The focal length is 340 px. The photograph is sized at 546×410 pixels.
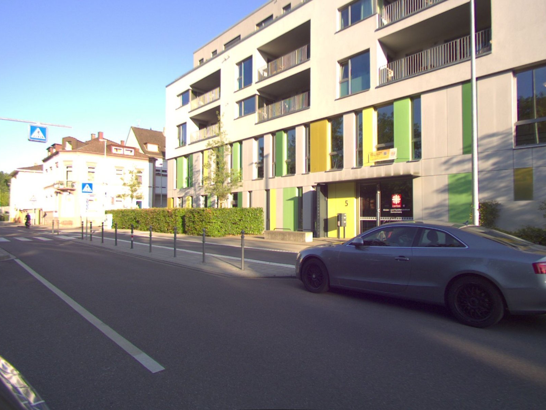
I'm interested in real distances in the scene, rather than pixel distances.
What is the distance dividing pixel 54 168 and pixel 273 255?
44841 mm

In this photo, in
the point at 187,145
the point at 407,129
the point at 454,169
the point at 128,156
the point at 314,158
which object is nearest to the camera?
the point at 454,169

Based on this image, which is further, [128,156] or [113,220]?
[128,156]

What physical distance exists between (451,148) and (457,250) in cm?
1140

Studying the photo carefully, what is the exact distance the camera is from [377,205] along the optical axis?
17058mm

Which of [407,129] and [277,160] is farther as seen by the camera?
[277,160]

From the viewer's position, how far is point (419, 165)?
605 inches

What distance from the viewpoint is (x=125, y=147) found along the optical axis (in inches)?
2315

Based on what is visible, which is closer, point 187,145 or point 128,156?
point 187,145

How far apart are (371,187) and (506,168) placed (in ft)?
19.7

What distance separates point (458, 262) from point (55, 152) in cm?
5543

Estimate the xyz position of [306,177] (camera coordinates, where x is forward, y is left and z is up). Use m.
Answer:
(20.45, -2.02, 1.62)

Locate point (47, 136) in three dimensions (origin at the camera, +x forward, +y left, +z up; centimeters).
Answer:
(1863, 1216, 359)

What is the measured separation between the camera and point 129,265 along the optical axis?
10836mm

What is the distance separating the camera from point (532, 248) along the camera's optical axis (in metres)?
4.37

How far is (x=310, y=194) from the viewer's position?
20.2 meters

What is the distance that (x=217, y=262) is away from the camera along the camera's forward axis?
11151mm

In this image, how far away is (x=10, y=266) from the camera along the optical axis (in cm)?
997

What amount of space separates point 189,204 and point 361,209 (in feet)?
58.1

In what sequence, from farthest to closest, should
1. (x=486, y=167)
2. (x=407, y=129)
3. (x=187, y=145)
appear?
(x=187, y=145)
(x=407, y=129)
(x=486, y=167)

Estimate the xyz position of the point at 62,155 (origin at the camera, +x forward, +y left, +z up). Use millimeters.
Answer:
(43992, 26810, 6156)

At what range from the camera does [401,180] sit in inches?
635

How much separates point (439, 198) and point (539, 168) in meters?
3.65
